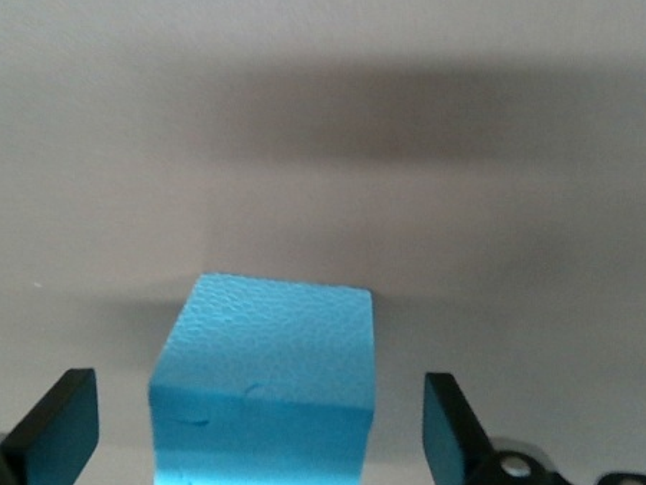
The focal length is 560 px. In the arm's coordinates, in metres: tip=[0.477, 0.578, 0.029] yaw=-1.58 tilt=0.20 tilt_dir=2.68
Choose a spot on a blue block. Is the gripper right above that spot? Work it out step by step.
Blue block: at (261, 389)
Spot straight below the gripper: (265, 385)
Offset right in the picture ~ 0.002 m
Offset up in the picture ~ 0.010 m
Picture right, in the arm's axes = (cos(yaw), sin(yaw)) = (cos(-1.58), sin(-1.58)) = (-0.009, -1.000)
Picture up, in the arm's axes = (-sin(yaw), cos(yaw)) = (1.000, -0.009)
Move = offset right * picture right + offset up * picture up = 0.002 * (-0.009, -1.000) + 0.010 * (1.000, -0.009) = (0.010, -0.002) m
Target = tip + move = (0.477, 0.578) + (0.010, -0.002) = (0.487, 0.576) m
Distance to move = sqrt(0.010**2 + (-0.002)**2) = 0.010 m
Lined up (within 0.02 m)? 0.010 < 0.02, so yes
